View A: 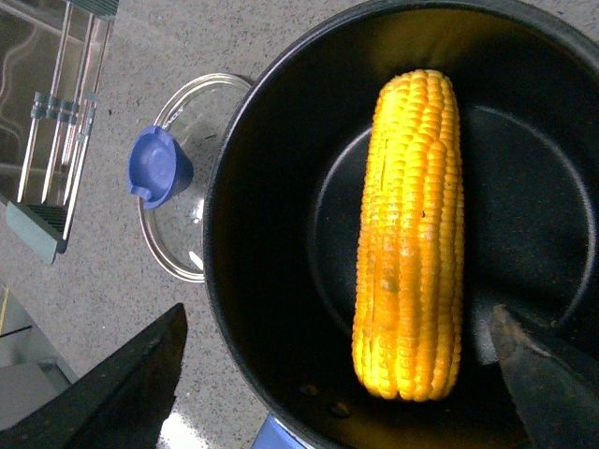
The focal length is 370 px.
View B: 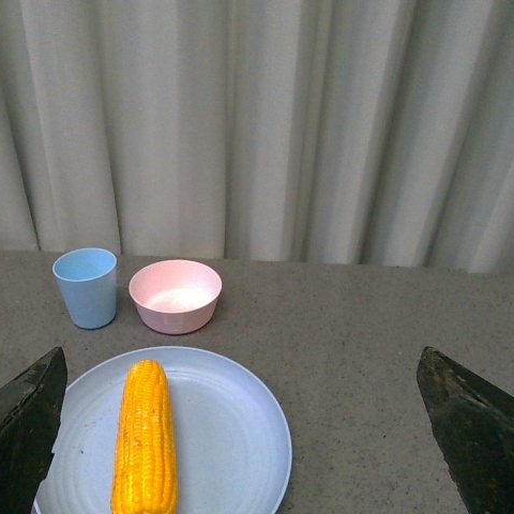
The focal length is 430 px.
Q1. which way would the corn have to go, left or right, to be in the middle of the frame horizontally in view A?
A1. Left.

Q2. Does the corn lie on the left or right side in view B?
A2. Left.

